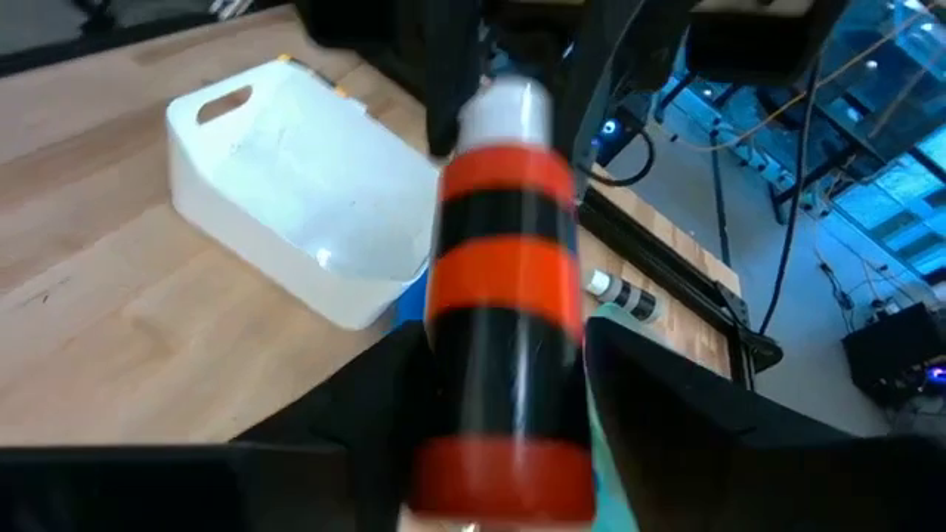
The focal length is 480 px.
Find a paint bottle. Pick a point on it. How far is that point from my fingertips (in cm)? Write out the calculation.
Where the fingertips would meet: pixel (517, 345), depth: about 10.9 cm
Paint bottle: pixel (504, 473), depth: about 7.6 cm
Ahead = object depth - fingertip depth = 7.6 - 10.9 = -3.3 cm
Right of the fingertips: about -0.5 cm
Down from the fingertips: about 1.5 cm
Straight-line distance = sqrt(ahead^2 + right^2 + down^2) = sqrt((-3.3)^2 + (-0.5)^2 + 1.5^2) = 3.7 cm
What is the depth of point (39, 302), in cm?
27.4
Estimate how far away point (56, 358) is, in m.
0.263
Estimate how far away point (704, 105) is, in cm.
393.2
